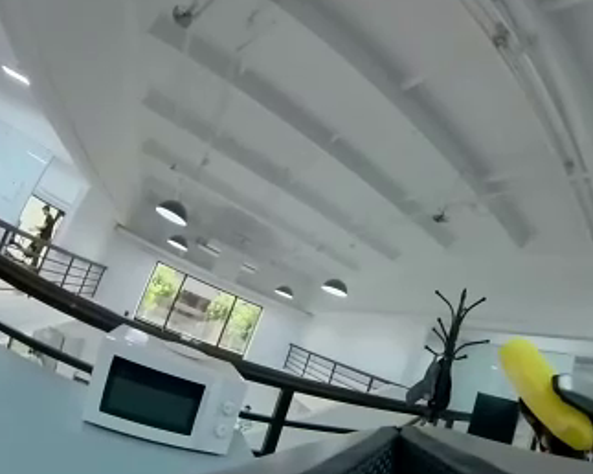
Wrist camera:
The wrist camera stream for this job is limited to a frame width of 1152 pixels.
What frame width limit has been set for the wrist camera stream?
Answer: 1152 pixels
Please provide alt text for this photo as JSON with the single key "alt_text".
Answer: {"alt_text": "Tilted view of a bright indoor space with a white ceiling, hanging lamps, dark railings, a white microwave, a black coat stand and a yellow object at the right edge."}
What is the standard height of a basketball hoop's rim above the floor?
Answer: 10 feet (about 3.05 metres)
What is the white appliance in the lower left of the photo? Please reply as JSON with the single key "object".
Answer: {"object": "microwave oven"}
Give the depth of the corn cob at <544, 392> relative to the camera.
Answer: ~0.17 metres
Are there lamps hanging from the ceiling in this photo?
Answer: Yes, several dome-shaped lamps hang from the ceiling.
